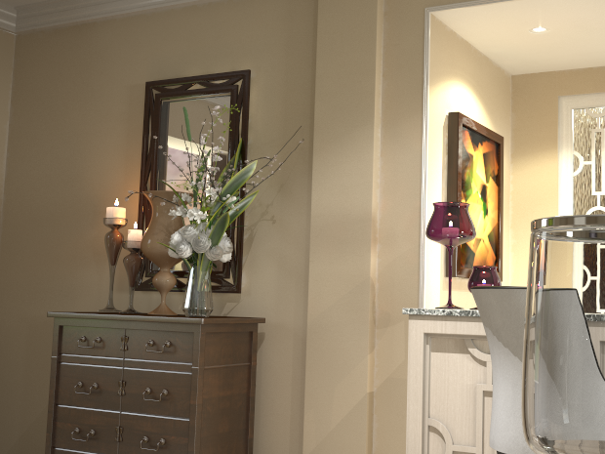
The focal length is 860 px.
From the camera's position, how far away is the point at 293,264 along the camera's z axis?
369cm

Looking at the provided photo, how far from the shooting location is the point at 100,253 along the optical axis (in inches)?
168

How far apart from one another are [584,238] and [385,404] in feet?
8.38

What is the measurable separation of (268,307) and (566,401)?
9.29 feet

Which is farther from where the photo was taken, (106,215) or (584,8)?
(106,215)

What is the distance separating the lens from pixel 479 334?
2765 millimetres

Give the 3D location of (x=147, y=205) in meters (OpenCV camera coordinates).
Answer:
(-0.72, -0.10, 4.09)

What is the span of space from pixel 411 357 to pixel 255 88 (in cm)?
156

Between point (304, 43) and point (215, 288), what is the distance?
1.14 m

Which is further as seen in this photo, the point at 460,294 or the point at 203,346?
the point at 460,294

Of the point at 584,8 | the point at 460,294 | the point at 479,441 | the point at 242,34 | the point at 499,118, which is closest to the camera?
the point at 479,441

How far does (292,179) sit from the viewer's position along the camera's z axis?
3726 millimetres

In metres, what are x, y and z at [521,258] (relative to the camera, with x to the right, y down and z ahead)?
(1.09, 0.16, 4.26)

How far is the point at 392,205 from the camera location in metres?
3.46

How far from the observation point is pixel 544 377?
963mm

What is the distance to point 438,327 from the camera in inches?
112

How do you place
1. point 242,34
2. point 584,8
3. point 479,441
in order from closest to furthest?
point 479,441, point 584,8, point 242,34

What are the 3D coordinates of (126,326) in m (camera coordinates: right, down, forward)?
(-0.70, 0.40, 3.54)

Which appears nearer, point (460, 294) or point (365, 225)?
point (365, 225)

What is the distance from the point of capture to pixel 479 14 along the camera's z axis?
3.46 metres

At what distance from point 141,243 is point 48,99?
1260mm

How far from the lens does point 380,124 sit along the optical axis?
3518mm

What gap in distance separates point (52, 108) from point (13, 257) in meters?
0.79
